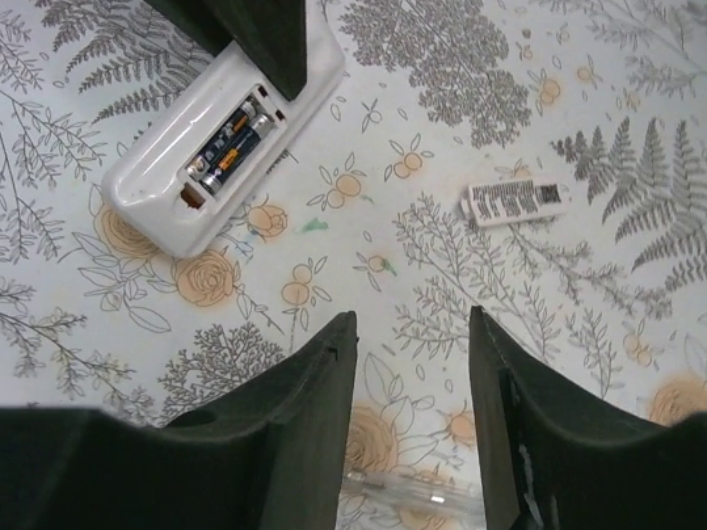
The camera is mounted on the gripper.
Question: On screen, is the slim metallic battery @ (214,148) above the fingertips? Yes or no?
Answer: Yes.

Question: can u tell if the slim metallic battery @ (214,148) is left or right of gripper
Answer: Left.

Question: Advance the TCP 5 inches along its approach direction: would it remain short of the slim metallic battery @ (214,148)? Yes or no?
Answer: No.

